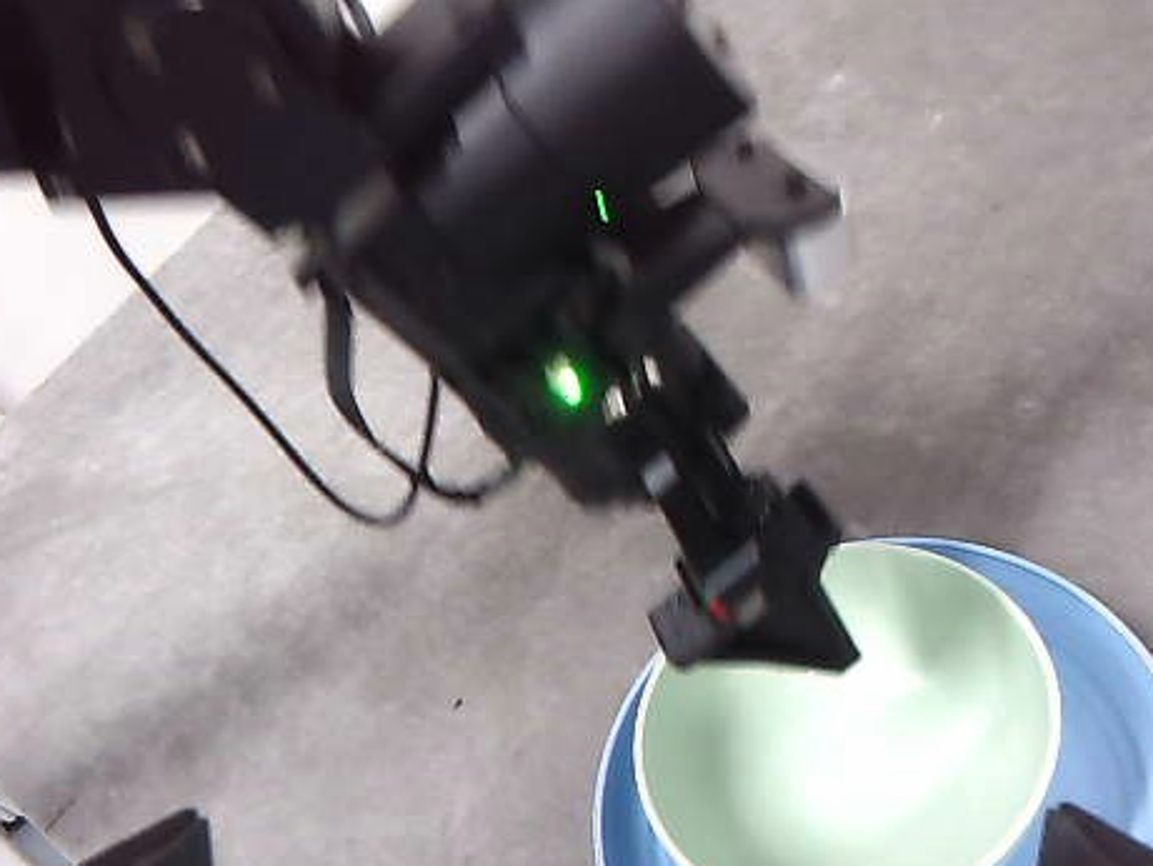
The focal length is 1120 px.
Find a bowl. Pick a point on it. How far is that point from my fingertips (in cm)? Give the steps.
Where the fingertips would meet: pixel (634, 843), depth ≈ 12.3 cm
Bowl: pixel (864, 794), depth ≈ 39.8 cm
Ahead = object depth - fingertip depth = 39.8 - 12.3 = 27.5 cm
Right of the fingertips ≈ 8.3 cm
Down from the fingertips ≈ 4.9 cm
Total distance = sqrt(ahead^2 + right^2 + down^2) = sqrt(27.5^2 + 8.3^2 + 4.9^2) = 29.1 cm
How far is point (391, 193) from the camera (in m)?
0.25
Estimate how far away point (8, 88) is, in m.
0.24
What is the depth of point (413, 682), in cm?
50.5
